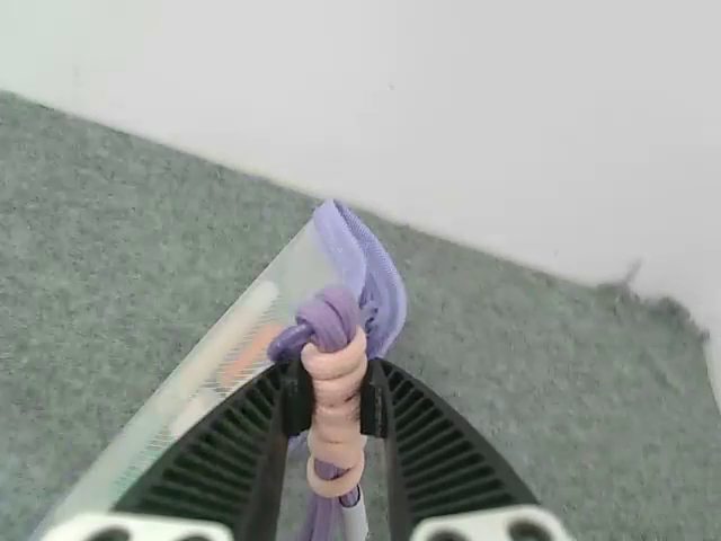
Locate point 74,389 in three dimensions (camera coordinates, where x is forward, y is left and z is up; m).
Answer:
(0.308, 0.180, -0.071)

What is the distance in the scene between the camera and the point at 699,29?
1.152 feet

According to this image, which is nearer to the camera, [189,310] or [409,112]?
[189,310]

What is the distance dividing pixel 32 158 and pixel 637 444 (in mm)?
550

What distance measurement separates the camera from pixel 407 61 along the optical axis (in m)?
0.379

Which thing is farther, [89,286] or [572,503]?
[572,503]

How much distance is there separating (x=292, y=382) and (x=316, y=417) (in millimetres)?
18

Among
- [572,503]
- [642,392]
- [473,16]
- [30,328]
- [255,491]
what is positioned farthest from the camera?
[642,392]

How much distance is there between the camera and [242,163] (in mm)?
459

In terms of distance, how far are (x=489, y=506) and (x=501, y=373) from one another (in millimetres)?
371

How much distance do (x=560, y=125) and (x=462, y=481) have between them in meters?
0.387

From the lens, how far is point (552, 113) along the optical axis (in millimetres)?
406

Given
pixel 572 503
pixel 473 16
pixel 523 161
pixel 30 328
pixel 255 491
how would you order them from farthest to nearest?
pixel 523 161, pixel 572 503, pixel 473 16, pixel 30 328, pixel 255 491

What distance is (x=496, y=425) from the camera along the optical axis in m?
0.405

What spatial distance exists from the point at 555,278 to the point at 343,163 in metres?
0.259

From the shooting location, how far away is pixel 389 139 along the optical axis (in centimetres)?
43.1

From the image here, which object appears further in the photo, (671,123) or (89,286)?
(671,123)

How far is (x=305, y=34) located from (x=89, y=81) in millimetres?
182

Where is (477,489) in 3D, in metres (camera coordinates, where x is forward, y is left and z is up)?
(0.084, -0.017, -0.036)

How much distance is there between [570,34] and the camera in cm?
35.8

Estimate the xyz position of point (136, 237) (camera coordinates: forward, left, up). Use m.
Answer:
(0.383, 0.177, 0.025)

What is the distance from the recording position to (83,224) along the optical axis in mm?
372

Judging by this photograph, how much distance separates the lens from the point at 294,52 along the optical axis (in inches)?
14.95
